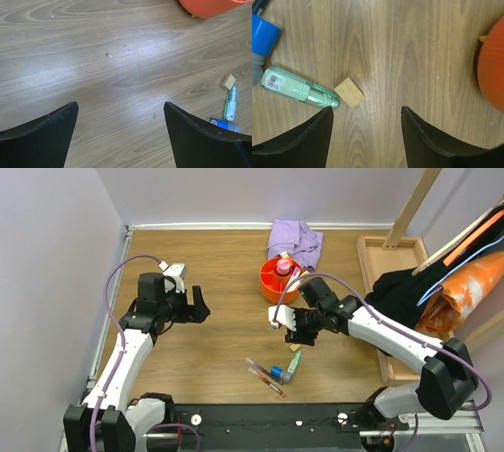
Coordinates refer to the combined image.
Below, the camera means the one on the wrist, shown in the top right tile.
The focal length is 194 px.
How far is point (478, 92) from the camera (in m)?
0.27
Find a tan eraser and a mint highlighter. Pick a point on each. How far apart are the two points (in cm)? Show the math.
Tan eraser: at (349, 92), depth ≈ 22.1 cm
Mint highlighter: at (299, 87), depth ≈ 20.8 cm
Difference across the image ≈ 5.3 cm
Depth difference = 22.1 − 20.8 = 1.3 cm
Distance = √(difference across the image² + depth difference²) = √(5.3² + 1.3²) = 5.5 cm
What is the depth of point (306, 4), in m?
0.20
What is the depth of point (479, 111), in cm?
27.7
